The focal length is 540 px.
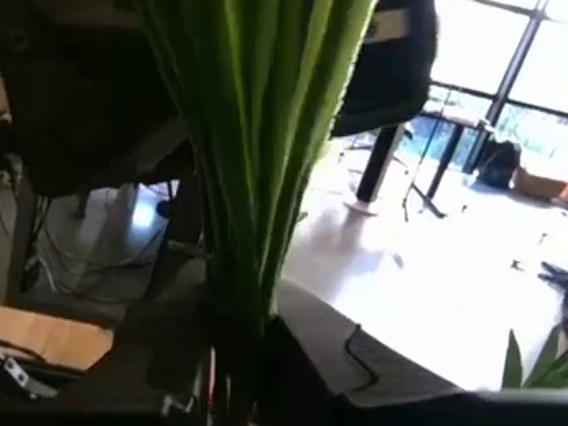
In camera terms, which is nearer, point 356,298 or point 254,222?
point 254,222

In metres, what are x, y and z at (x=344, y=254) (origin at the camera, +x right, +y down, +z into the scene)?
(0.350, 0.247, 3.372)

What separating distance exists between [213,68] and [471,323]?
10.392ft

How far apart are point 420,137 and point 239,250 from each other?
4.759 metres

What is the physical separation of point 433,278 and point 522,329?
52.6 centimetres

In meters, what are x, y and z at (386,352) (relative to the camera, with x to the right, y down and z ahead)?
(0.013, 0.018, 0.072)

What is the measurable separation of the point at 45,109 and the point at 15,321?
69.1 centimetres

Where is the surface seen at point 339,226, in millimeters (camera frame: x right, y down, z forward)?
(360, 87, 3772)

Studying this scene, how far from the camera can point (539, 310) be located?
3.441 metres

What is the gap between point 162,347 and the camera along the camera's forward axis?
0.067 metres

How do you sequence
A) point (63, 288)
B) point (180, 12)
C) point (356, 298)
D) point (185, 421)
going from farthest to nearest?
point (356, 298)
point (63, 288)
point (180, 12)
point (185, 421)

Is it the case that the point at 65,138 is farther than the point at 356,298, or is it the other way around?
the point at 356,298

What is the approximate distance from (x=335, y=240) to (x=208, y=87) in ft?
11.346

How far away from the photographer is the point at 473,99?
4724 millimetres

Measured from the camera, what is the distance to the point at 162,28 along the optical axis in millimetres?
75

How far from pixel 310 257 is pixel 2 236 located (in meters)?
1.691

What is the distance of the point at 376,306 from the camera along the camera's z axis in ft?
9.461

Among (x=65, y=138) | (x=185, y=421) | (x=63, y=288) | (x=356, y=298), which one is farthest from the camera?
(x=356, y=298)

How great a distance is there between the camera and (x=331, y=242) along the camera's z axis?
3471 mm

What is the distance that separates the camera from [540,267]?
13.344 feet

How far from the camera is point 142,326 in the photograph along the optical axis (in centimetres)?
7.3

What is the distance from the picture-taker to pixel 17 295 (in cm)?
169.1

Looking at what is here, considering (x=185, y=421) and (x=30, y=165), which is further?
(x=30, y=165)
